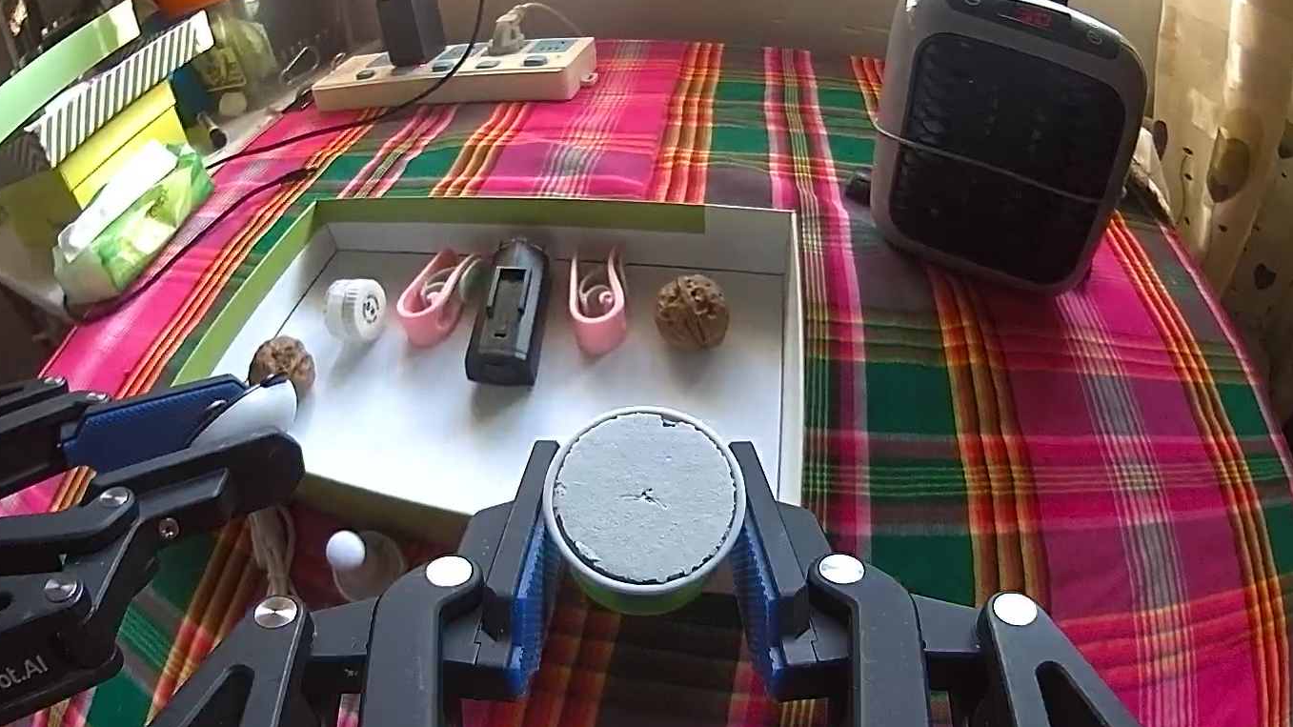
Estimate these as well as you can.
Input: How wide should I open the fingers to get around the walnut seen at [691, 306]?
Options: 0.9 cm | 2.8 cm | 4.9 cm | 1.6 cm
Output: 2.8 cm
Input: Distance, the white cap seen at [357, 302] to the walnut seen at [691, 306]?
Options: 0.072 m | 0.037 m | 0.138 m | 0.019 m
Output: 0.138 m
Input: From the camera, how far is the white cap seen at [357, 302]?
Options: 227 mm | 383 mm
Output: 227 mm
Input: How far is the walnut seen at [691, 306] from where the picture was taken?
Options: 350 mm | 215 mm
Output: 215 mm
